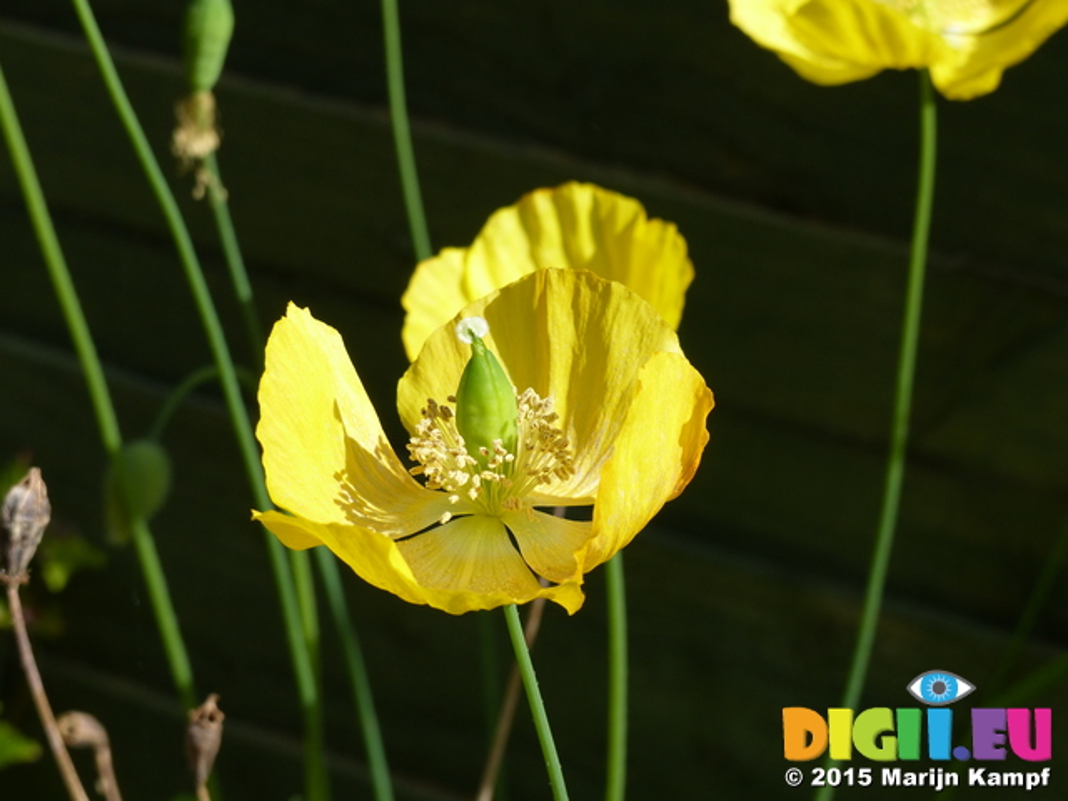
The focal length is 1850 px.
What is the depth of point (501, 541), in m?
0.250
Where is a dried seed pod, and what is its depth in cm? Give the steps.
Position in the image: (204, 738)
Edges: (197, 786), (212, 693)
Size in pixels = √((212 - 197)² + (786 - 693)²) = 94 px
Real size ≈ 1.1 cm
Depth = focal length · real size / size in pixels = 1850 · 1.1 / 94 = 21.6 cm
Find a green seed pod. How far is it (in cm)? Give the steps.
Position in the image: (484, 397)
Edges: (474, 317), (491, 456)
Size in pixels = √((491 - 474)² + (456 - 317)²) = 140 px
Real size ≈ 1.7 cm
Depth = focal length · real size / size in pixels = 1850 · 1.7 / 140 = 22.5 cm
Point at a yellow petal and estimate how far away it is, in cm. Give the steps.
Position in the image: (553, 244)
Edges: (409, 284), (676, 234)
Size in pixels = √((676 - 409)² + (284 - 234)²) = 272 px
Real size ≈ 3.9 cm
Depth = focal length · real size / size in pixels = 1850 · 3.9 / 272 = 26.5 cm
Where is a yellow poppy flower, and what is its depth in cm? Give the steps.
Position in the image: (494, 508)
Edges: (267, 488), (711, 401)
Size in pixels = √((711 - 267)² + (488 - 401)²) = 452 px
Real size ≈ 5.9 cm
Depth = focal length · real size / size in pixels = 1850 · 5.9 / 452 = 24.1 cm
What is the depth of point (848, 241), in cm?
37.4
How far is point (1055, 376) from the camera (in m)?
0.365
